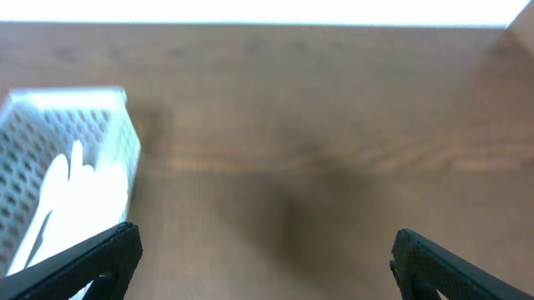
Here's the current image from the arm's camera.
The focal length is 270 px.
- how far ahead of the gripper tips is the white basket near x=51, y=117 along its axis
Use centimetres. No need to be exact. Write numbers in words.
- Twenty-three centimetres
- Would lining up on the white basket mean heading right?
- No
